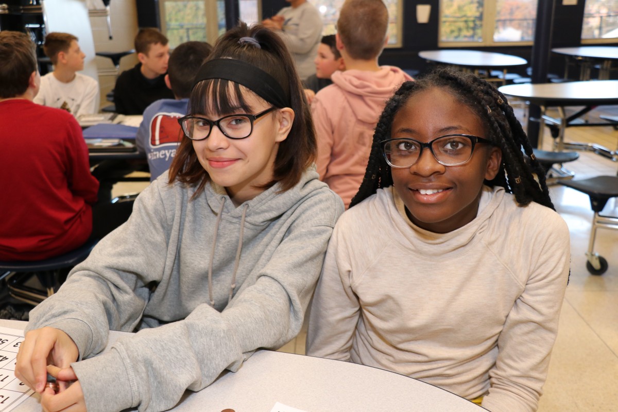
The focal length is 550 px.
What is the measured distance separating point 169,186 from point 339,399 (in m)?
0.63

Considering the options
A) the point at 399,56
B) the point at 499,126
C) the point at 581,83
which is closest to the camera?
the point at 499,126

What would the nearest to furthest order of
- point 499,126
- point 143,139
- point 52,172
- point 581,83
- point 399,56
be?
point 499,126
point 52,172
point 143,139
point 581,83
point 399,56

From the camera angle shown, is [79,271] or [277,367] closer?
[277,367]

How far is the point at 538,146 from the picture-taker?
184 inches

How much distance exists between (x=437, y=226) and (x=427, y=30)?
7.75 metres

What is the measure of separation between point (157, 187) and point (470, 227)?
67cm

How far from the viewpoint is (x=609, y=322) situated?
237cm

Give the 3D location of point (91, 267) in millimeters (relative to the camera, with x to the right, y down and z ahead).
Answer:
(-423, 119, 1070)

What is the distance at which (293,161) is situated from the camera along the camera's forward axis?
1.25 meters

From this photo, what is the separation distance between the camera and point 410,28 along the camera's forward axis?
826 centimetres

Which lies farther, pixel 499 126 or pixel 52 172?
pixel 52 172

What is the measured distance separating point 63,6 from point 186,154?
16.5 feet

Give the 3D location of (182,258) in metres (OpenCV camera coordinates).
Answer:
(-0.28, 0.12, 1.20)

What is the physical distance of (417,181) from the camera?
105cm

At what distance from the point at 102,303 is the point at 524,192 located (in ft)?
2.77

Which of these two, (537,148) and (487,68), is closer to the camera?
(537,148)

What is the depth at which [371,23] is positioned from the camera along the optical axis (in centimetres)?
245

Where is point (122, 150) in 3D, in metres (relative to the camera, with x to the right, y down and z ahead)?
(-0.90, -0.27, 2.64)

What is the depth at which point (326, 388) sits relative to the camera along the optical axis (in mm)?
831

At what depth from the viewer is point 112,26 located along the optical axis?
686 cm

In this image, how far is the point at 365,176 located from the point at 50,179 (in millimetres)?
1422

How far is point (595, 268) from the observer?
2.82m
